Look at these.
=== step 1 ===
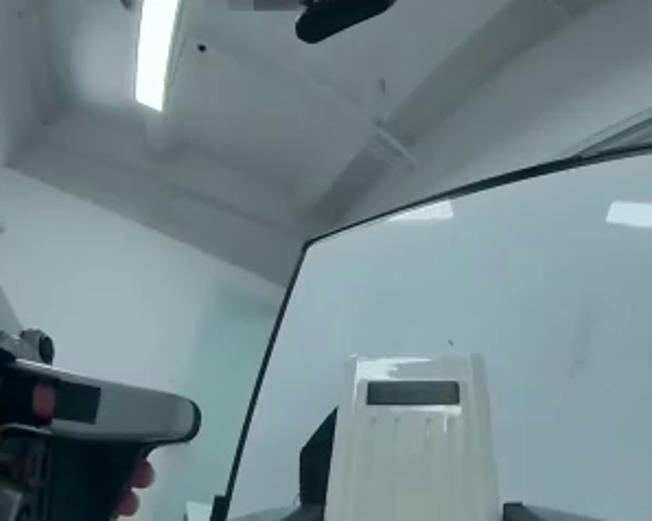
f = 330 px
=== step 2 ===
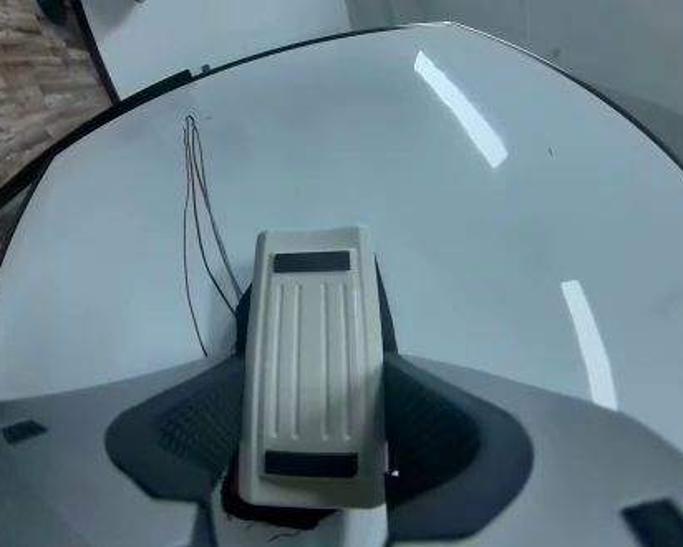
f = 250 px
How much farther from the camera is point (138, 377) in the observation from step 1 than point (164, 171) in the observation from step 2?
2.198 metres.
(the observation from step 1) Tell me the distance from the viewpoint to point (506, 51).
1.771 metres.
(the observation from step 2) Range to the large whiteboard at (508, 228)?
0.142 metres.
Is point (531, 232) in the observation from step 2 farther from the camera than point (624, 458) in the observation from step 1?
No.
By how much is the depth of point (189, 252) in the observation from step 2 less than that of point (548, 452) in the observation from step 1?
0.074 metres.
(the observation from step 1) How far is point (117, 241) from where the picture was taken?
2.693 metres.
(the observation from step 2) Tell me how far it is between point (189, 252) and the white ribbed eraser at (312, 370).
0.114 metres.
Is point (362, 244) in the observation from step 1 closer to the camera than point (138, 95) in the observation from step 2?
No.
